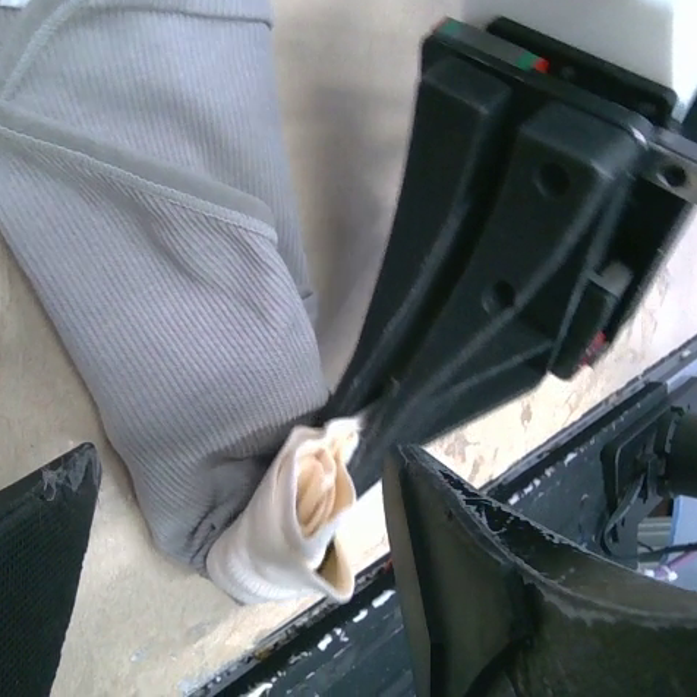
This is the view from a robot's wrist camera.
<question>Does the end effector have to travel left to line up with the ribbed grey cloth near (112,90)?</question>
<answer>yep</answer>
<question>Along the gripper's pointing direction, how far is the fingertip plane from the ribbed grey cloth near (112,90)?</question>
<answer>0.076 m or so.</answer>
